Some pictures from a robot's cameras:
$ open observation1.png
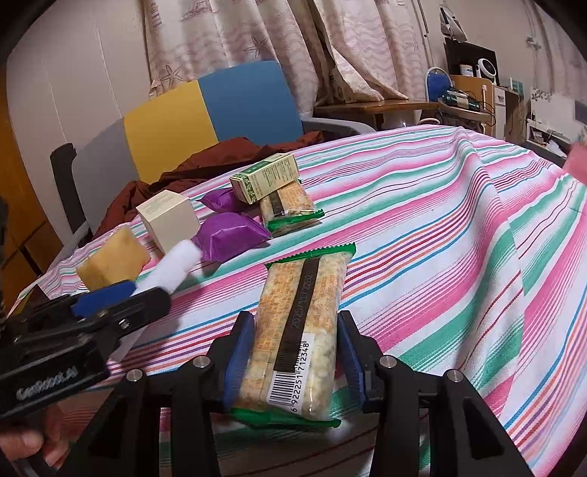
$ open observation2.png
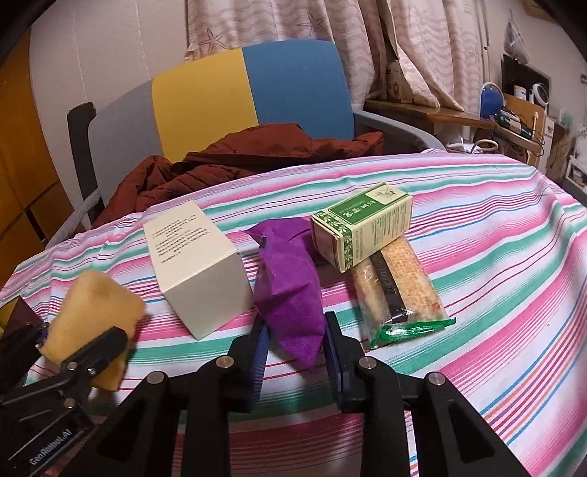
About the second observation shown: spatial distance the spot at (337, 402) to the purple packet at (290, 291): 4.9 centimetres.
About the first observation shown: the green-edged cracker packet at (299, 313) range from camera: 10.6 centimetres.
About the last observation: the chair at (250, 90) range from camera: 72.7 centimetres.
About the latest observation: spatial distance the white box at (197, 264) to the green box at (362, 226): 9.8 centimetres.
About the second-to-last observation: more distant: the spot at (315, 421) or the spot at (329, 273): The spot at (329, 273).
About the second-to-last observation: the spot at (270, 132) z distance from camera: 94.5 centimetres.
